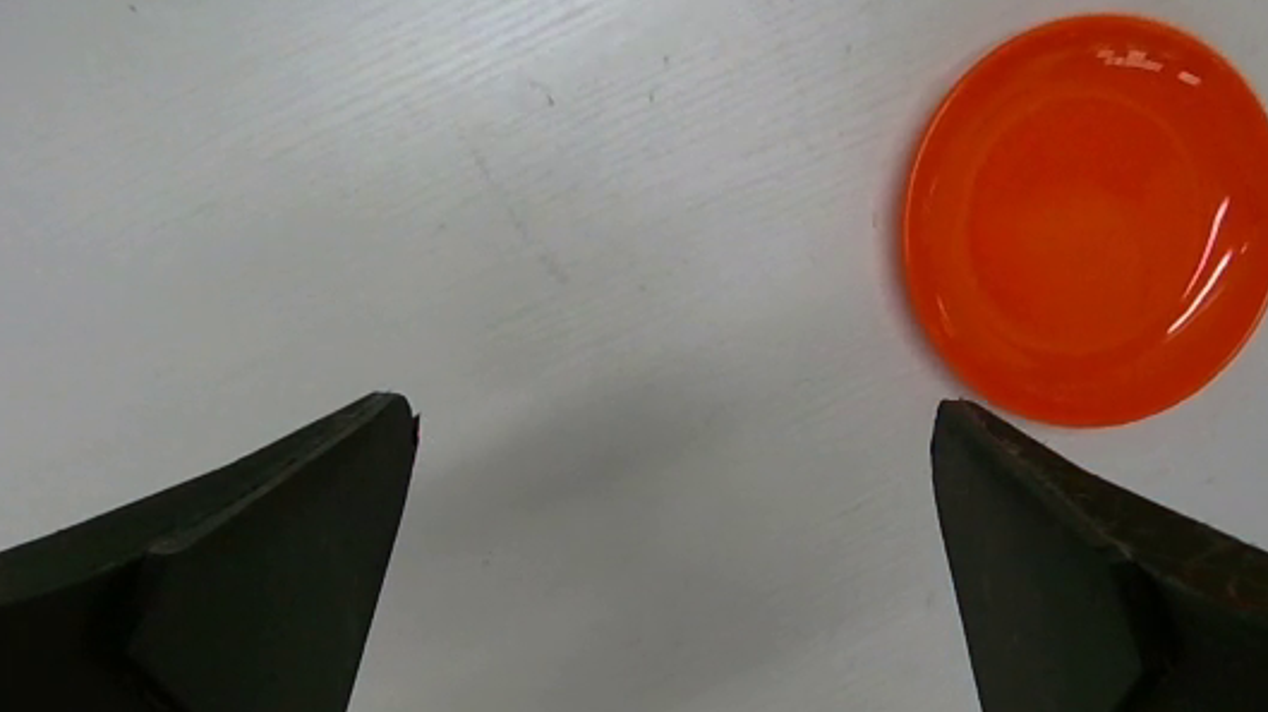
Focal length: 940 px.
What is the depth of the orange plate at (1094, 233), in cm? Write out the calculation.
Physical size ≈ 15.1 cm
Edge pixels: (1030, 415), (1161, 24)
Apparent size = √((1161 − 1030)² + (415 − 24)²) = 412 px
Depth = focal length × physical size ÷ apparent size = 940 × 15.1 ÷ 412 = 34.5 cm
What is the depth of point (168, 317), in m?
0.32
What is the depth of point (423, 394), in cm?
33.6
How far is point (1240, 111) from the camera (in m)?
0.35
